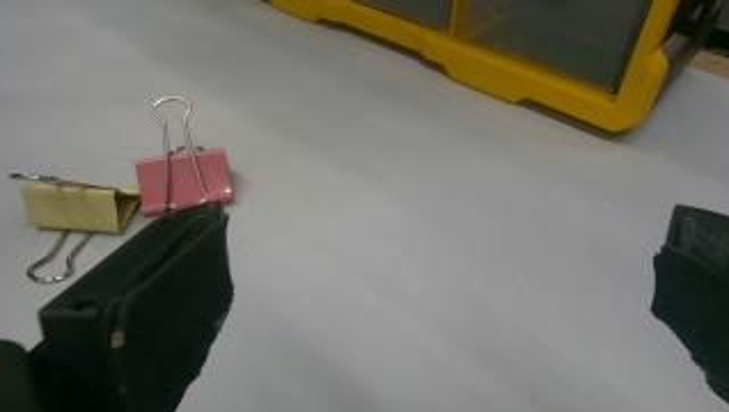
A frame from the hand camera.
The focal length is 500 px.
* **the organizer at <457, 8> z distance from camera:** 12.8 inches
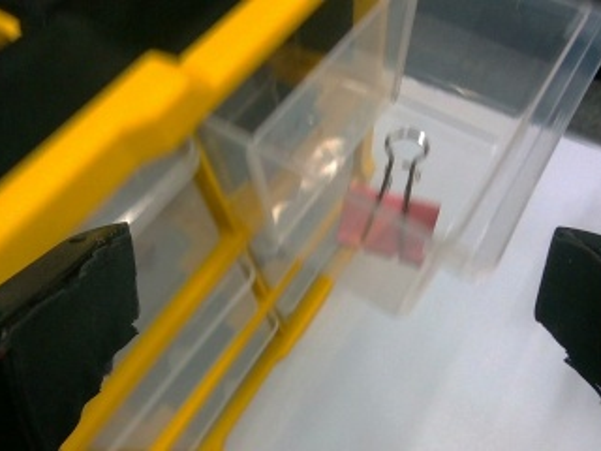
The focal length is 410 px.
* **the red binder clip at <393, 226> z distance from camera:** 4.4 inches
